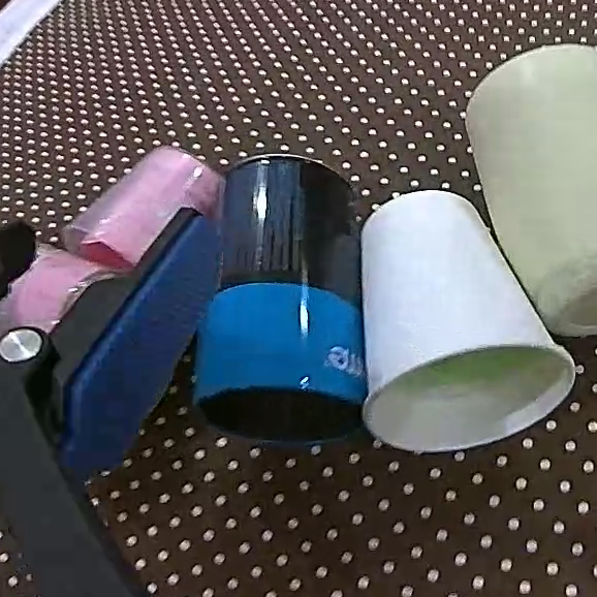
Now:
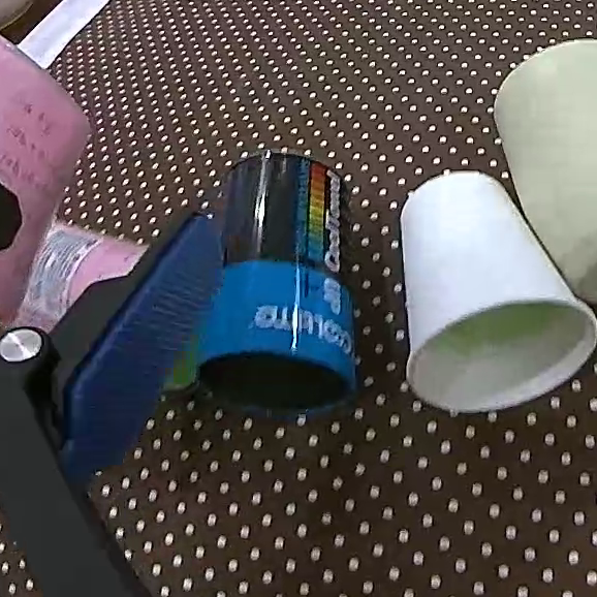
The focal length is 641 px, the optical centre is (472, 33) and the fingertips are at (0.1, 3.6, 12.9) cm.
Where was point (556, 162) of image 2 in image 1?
[533, 179]
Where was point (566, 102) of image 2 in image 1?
[545, 114]
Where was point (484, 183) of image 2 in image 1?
[453, 204]
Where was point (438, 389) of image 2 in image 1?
[403, 432]
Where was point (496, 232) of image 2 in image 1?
[465, 261]
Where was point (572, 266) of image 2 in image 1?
[550, 295]
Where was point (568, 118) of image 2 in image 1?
[547, 131]
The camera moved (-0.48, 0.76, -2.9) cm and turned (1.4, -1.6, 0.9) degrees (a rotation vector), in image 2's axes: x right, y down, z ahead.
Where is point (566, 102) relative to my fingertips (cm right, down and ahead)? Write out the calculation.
Match in image 1: (545, 114)
Lens distortion: small
Without the rotation = (545, 114) rotated by (-1.4, 1.6, -0.9) degrees = (565, 129)
Parallax in y = 129 - 102 = 27 px
Pixels from centre = 129 - 33 = 96 px
Depth = (focal length * move down - pixels from centre * move ahead) / parallax = (641 * 0.76 - 96 * (-2.9)) / 27 = (487.16 - (-278.4)) / 27 = 765.56 / 27 = 28.4 cm
Right of the camera = (x - centre x) * depth / focal length = (566 - 472) * 28.4 / 641 = 4.2 cm
Down from the camera = (y - centre y) * depth / focal length = (102 - 33) * 28.4 / 641 = 3.1 cm
From the fingertips = (right, down, depth) - fingertips = (4.2, 3.1, 28.4) - (0.1, 3.6, 12.9) = (4.1, -0.5, 15.5) cm
Between the fingers? no
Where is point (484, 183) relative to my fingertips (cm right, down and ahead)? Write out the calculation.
Match in image 1: (453, 204)
Lens distortion: small
Without the rotation = (453, 204) rotated by (-1.4, 1.6, -0.9) degrees = (474, 221)
Parallax in y = 221 - 183 = 38 px
Pixels from centre = 221 - 33 = 188 px
Depth = (focal length * move down - pixels from centre * move ahead) / parallax = (641 * 0.76 - 188 * (-2.9)) / 38 = (487.16 - (-545.2)) / 38 = 1032.36 / 38 = 27.2 cm
Right of the camera ≈ 0.5 cm
Down from the camera ≈ 6.5 cm
From the fingertips = (right, down, depth) - fingertips = (0.5, 6.5, 27.2) - (0.1, 3.6, 12.9) = (0.4, 2.9, 14.3) cm
Between the fingers? no
